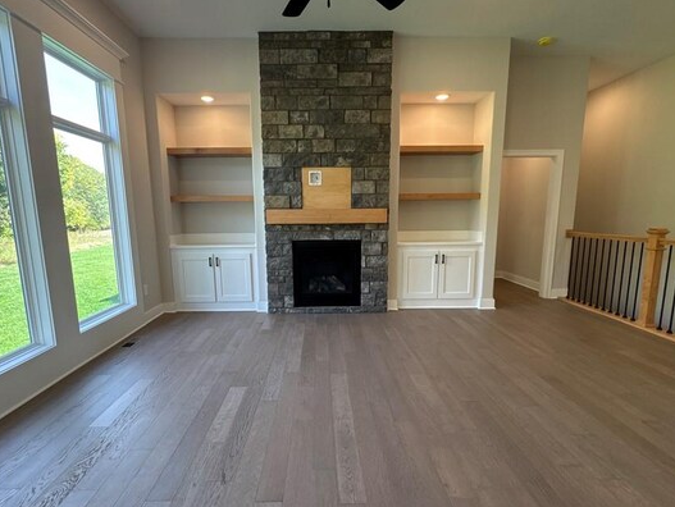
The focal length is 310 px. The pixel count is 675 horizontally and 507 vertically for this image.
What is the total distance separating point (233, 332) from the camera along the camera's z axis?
343 cm

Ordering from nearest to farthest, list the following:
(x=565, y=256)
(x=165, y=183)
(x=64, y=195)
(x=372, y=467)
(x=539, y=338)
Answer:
(x=372, y=467) → (x=64, y=195) → (x=539, y=338) → (x=165, y=183) → (x=565, y=256)

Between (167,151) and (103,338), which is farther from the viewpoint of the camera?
(167,151)

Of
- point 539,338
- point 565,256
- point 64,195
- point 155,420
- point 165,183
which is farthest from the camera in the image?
point 565,256

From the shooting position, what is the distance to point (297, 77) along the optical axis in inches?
150

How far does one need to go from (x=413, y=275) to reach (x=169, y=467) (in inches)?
135

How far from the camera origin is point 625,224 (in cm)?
527

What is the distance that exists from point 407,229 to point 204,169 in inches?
121

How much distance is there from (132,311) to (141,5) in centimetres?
319

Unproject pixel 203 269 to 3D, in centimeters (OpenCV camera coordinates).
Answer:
(-182, 22, 410)

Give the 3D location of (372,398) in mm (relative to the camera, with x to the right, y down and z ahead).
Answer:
(233, 1027, 2176)

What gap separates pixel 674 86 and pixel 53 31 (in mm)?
7213

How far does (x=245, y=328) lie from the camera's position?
3555 mm

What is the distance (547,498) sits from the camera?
4.64ft

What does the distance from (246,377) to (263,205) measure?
7.41 ft

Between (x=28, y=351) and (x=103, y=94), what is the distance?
2.61 metres

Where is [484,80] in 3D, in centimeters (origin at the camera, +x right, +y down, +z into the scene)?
(181, -214, 403)

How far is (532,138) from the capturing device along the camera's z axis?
4602 mm

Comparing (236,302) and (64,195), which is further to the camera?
(236,302)

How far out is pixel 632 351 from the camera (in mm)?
3014

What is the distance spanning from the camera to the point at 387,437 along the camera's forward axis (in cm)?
179

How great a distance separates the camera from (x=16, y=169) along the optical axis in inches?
85.3
